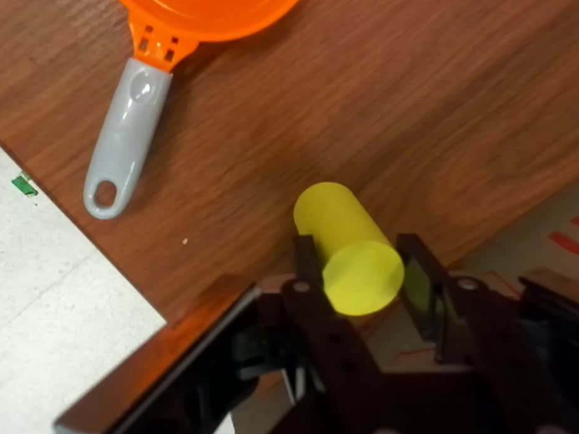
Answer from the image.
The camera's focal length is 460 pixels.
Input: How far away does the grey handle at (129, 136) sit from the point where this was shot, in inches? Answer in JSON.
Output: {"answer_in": 7.4}
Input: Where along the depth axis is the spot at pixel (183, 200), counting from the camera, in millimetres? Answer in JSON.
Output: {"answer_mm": 216}
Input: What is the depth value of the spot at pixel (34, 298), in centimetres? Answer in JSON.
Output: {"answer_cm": 108.2}
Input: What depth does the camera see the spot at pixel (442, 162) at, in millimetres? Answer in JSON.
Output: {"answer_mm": 226}
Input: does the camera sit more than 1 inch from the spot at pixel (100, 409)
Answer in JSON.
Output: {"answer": true}
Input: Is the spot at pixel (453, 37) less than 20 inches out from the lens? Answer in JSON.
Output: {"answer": true}
